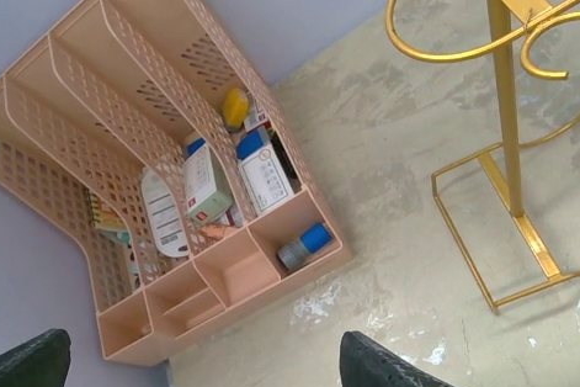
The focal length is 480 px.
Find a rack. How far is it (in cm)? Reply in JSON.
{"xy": [100, 102], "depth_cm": 58.5}
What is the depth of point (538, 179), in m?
0.494
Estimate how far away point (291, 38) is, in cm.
67.0
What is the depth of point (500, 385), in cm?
45.8
